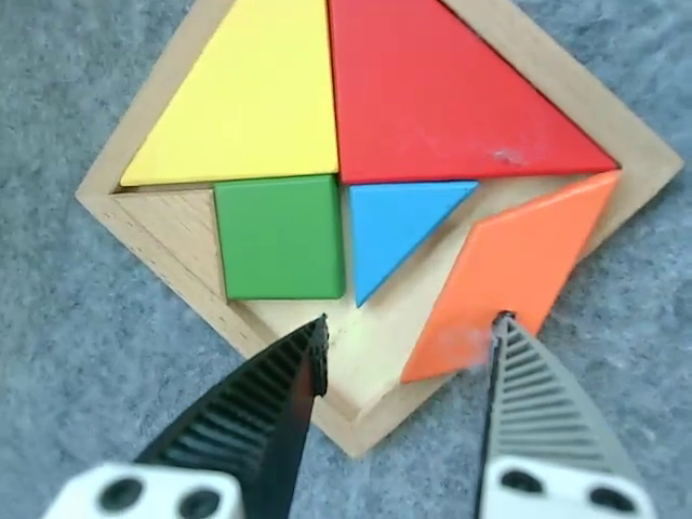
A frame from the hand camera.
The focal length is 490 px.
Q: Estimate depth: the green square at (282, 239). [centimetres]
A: 13.9 centimetres
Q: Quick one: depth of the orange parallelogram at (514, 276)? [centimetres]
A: 12.3 centimetres
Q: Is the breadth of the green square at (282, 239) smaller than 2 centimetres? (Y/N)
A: N
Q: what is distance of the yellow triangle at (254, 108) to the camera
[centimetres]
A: 13.3 centimetres
